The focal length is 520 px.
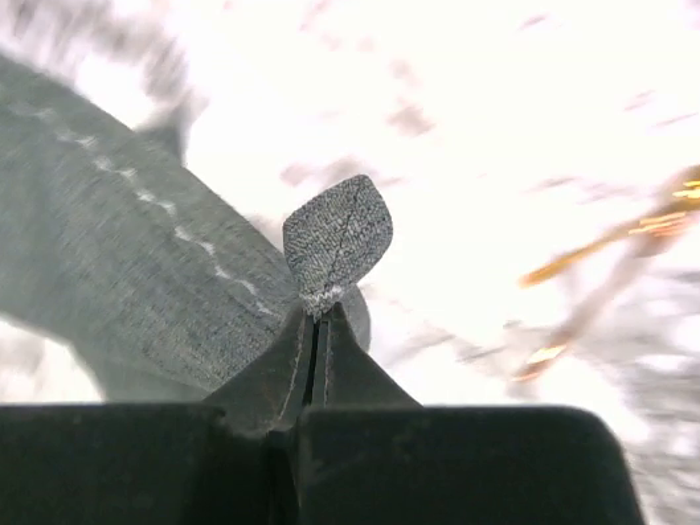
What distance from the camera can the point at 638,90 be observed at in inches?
19.22

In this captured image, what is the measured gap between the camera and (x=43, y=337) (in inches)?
17.90

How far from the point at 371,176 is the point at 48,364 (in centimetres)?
33.3

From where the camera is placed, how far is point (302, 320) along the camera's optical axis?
4.97 inches

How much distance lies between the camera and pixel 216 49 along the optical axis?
0.472m

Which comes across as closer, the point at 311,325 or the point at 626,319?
the point at 311,325

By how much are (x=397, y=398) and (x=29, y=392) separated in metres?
0.479

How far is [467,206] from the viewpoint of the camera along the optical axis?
1.562 ft

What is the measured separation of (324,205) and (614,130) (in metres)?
0.452

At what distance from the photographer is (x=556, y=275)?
47.7 cm

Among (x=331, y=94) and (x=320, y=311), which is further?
(x=331, y=94)

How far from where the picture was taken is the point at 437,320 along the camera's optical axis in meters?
0.471

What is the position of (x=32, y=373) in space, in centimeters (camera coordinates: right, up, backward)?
(-28.1, -9.8, -45.4)

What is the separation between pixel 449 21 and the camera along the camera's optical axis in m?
0.483

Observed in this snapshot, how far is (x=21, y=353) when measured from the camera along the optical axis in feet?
1.491

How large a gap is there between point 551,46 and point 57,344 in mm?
530

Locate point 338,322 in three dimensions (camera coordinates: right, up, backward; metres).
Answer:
(-0.003, -0.014, -0.126)

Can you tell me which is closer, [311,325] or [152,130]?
[311,325]

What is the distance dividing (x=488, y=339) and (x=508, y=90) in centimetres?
23.2

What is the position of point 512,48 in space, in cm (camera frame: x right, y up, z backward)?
(15.4, 20.3, -48.5)

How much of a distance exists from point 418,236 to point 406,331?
3.40 inches
